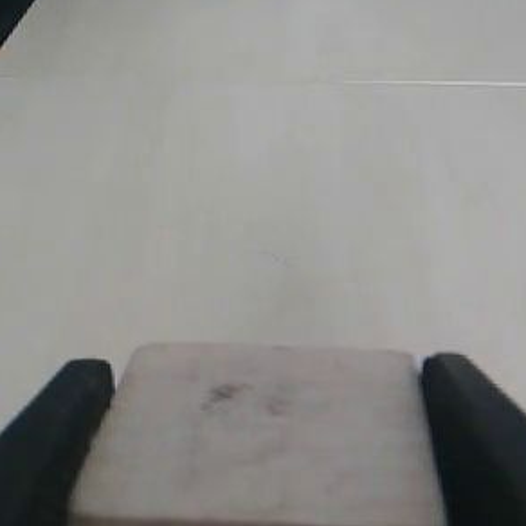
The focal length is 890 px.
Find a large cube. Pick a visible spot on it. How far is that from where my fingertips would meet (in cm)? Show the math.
Where the fingertips would meet: pixel (266, 425), depth ≈ 12.0 cm
Large cube: pixel (260, 499), depth ≈ 9.6 cm
Forward = object depth - fingertip depth = 9.6 - 12.0 = -2.4 cm
Right of the fingertips ≈ -0.1 cm
Down from the fingertips ≈ 0.1 cm
Straight-line distance = sqrt(forward^2 + right^2 + down^2) = sqrt((-2.4)^2 + (-0.1)^2 + 0.1^2) = 2.4 cm
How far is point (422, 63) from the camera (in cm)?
79.6
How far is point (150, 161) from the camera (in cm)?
65.1
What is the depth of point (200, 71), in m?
0.784
